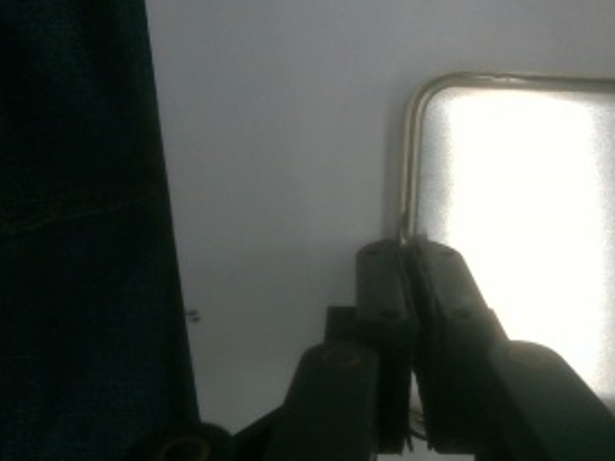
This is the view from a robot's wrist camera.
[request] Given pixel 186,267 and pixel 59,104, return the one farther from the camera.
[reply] pixel 59,104
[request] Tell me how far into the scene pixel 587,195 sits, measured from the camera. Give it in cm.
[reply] 10.5 cm
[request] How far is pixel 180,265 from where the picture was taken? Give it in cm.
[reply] 11.4 cm
